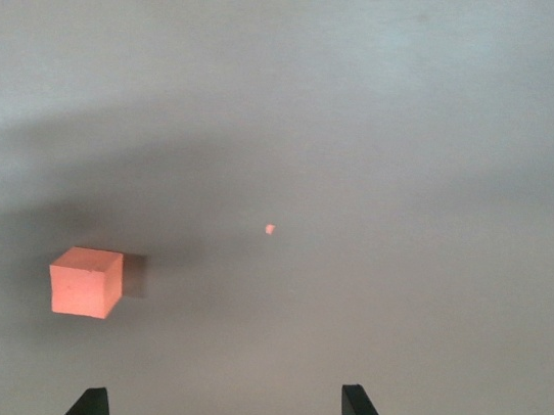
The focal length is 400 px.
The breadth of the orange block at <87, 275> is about 3.1 inches.
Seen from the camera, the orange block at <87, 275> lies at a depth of 16.9 inches.
